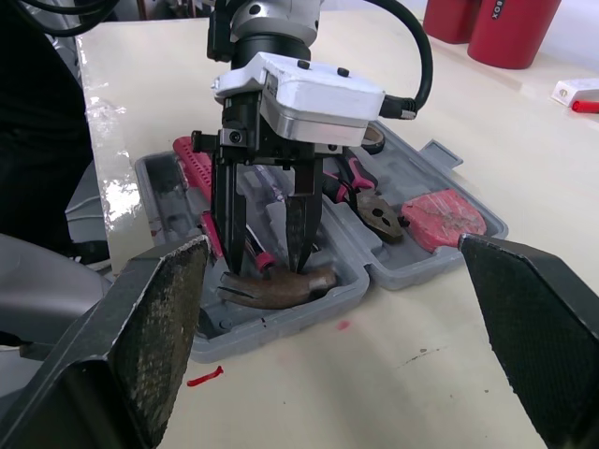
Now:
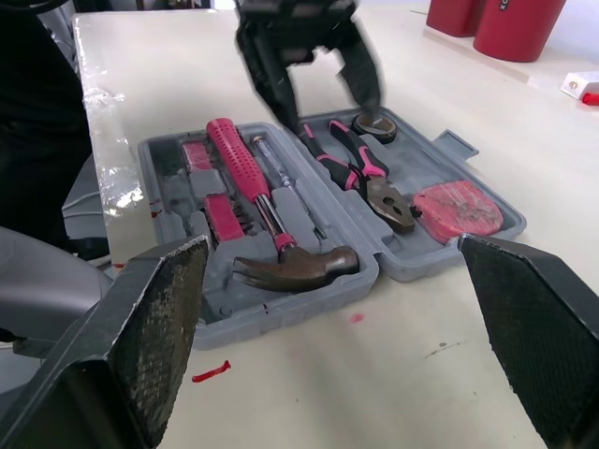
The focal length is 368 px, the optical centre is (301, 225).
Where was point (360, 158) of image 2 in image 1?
[350, 170]
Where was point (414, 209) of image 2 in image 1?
[402, 219]
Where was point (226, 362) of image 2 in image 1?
[219, 367]
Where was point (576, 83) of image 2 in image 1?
[565, 91]
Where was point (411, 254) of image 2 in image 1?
[397, 264]
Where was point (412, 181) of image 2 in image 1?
[400, 191]
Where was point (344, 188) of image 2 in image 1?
[335, 201]
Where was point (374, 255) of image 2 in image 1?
[365, 267]
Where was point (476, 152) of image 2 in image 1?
[461, 161]
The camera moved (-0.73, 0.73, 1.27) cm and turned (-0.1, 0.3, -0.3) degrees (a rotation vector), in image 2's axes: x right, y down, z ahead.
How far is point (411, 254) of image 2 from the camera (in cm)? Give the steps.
Match in image 1: (397, 264)
Lens distortion: small
Without the rotation = (397, 264) rotated by (0.1, -0.3, 0.3) degrees = (395, 264)
Disparity in x = 395 - 411 = -16 px
Pixels from centre = 395 - 301 = 94 px
Depth = (focal length · move right - pixels from centre · move ahead) / disparity = (368 · (-0.73) - 94 · 1.27) / (-16) = (-268.64 - 119.38) / (-16) = -388.02 / (-16) = 24.3 cm
